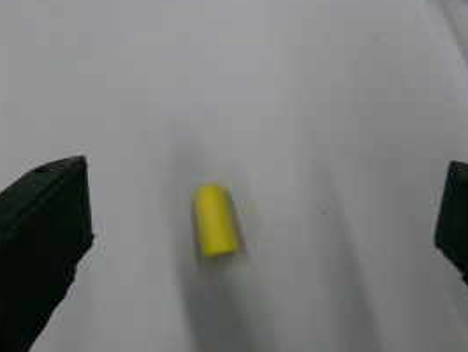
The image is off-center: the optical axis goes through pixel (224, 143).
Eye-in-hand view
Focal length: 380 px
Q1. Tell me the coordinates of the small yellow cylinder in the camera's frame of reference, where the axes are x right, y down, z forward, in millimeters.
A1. (-2, 25, 126)

